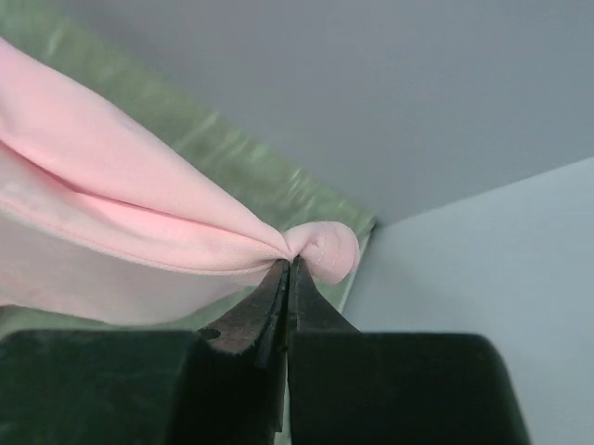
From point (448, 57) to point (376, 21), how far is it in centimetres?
7.9

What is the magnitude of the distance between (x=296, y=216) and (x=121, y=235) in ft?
1.504

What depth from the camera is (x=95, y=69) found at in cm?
52.5

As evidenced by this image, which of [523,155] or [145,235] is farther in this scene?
[523,155]

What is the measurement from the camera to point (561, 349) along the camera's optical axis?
312mm

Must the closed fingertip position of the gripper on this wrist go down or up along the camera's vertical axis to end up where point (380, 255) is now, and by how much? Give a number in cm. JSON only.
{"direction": "down", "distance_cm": 4.4}

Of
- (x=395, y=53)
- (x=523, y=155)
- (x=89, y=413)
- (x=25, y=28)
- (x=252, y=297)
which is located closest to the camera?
(x=89, y=413)

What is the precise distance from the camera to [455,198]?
54.3cm

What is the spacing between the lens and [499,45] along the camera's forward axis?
328mm

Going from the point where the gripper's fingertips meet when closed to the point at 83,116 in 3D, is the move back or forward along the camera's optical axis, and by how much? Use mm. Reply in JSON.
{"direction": "forward", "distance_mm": 24}

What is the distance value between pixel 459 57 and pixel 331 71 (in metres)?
0.143

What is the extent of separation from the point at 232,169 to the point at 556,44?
1.423ft

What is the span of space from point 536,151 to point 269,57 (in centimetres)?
33.3

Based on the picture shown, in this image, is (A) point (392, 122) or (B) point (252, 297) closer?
(B) point (252, 297)

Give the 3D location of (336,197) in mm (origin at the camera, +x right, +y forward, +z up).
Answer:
(58, 655, 41)

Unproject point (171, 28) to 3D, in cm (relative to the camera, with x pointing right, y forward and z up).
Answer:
(-17.3, 47.0, 25.0)

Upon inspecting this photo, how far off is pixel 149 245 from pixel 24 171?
0.069m

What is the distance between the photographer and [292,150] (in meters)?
0.603

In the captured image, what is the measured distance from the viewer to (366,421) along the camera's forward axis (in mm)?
29

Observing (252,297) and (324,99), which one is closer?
(252,297)

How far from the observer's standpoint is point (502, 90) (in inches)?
14.33

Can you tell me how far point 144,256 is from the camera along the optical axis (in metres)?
0.157

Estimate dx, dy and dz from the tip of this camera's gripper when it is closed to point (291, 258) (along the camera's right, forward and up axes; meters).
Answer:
(0.000, 0.008, 0.002)

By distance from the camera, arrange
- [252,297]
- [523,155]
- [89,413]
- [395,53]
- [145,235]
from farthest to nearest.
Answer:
[523,155]
[395,53]
[145,235]
[252,297]
[89,413]

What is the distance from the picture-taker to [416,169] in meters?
0.522

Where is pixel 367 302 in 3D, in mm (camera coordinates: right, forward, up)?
(105, 609, -137)

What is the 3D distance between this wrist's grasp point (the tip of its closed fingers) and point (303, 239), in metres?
0.016
